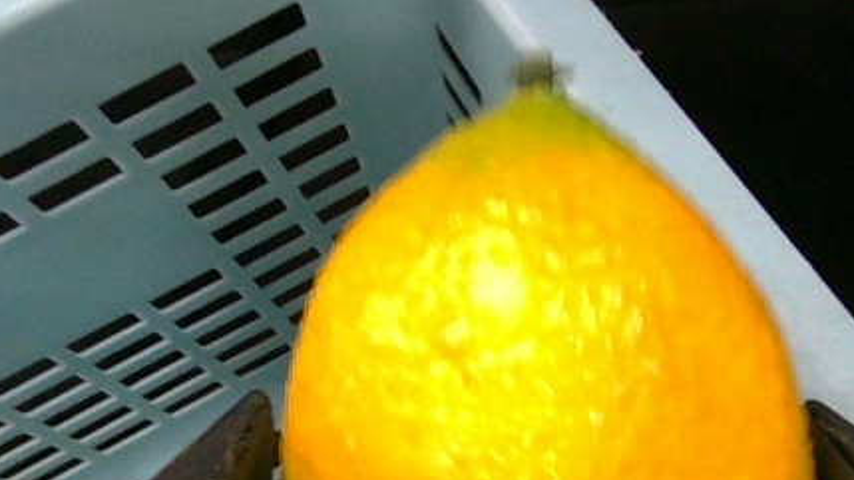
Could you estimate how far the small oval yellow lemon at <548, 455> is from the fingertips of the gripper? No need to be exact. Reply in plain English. The distance from the fingertips to the small oval yellow lemon at <548, 455> is 0.03 metres.
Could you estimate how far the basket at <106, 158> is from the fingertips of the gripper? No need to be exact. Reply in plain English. The distance from the fingertips to the basket at <106, 158> is 0.17 metres.
